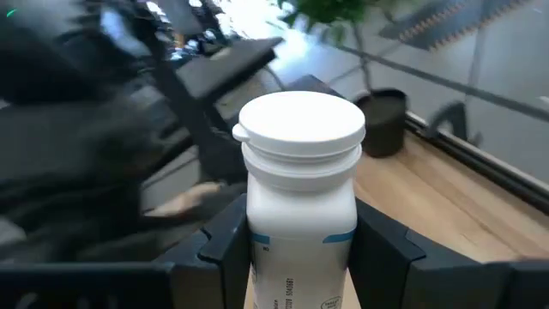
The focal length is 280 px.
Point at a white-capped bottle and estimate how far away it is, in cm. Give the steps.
Pixel: (300, 202)
Edges: (247, 199), (354, 199)
Size in the image = 354 - 247 = 107 px
True size ≈ 3.3 cm
Depth = focal length × true size / size in the image = 280 × 3.3 / 107 = 8.6 cm
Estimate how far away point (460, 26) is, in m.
2.48
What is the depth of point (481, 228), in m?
0.38
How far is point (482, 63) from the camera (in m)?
1.98
